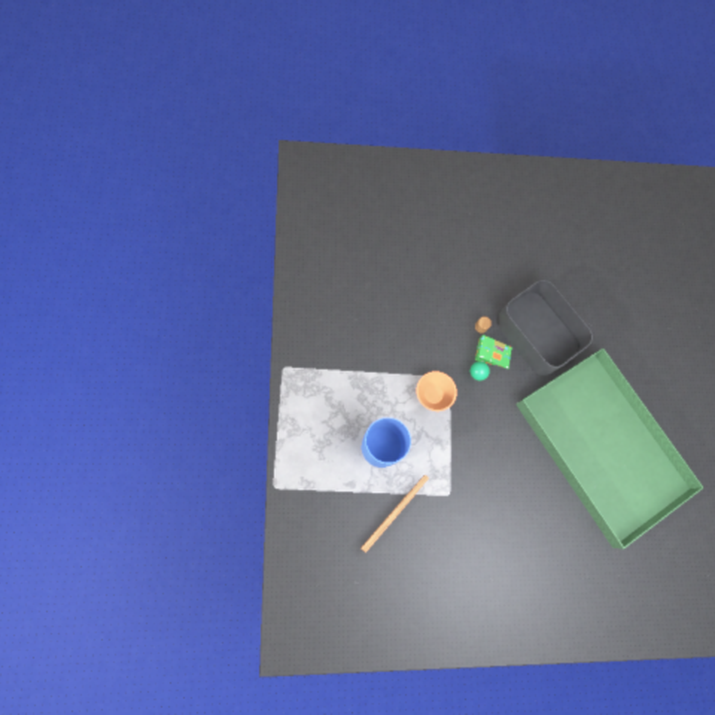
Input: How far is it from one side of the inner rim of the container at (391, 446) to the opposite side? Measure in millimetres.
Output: 82
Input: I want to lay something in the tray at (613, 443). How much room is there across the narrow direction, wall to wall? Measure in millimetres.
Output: 217
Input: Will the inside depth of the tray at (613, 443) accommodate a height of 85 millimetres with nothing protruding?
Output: No.
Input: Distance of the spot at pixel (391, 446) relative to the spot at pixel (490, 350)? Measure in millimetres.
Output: 297
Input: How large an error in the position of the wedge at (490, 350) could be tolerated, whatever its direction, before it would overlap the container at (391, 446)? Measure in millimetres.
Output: 237
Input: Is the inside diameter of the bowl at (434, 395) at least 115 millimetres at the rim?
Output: No.
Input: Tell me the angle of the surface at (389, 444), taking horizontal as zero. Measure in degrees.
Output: 1
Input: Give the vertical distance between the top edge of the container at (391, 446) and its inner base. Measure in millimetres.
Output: 96
